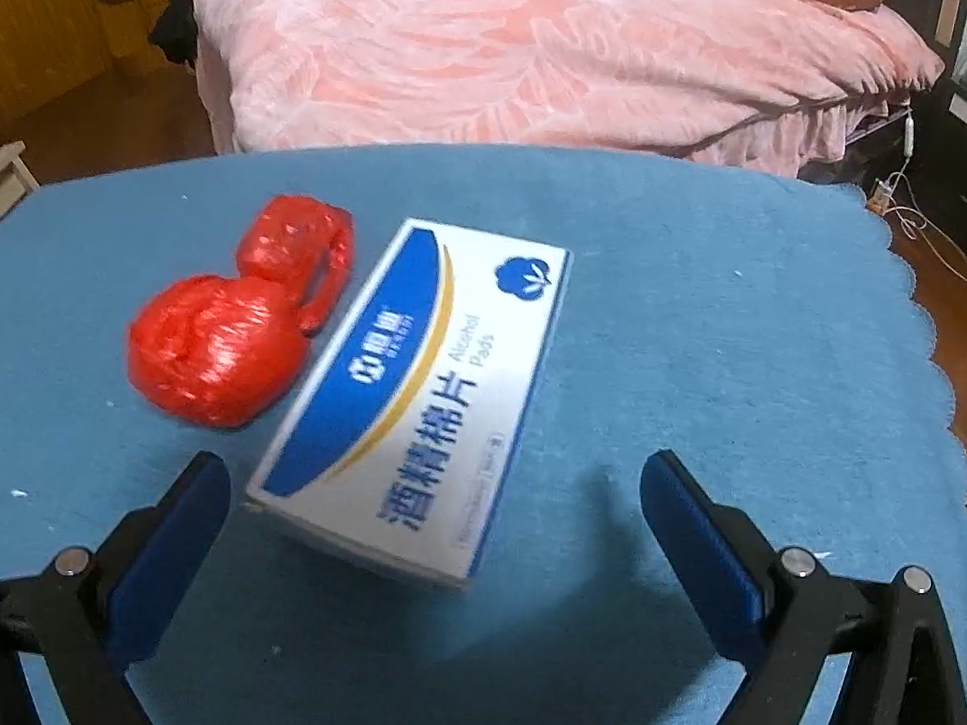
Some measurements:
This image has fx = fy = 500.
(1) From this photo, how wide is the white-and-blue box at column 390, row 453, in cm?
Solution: Approximately 5.3 centimeters.
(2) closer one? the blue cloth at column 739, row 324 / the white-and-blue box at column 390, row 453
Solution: The white-and-blue box.
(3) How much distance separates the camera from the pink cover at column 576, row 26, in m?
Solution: Approximately 0.409 meters.
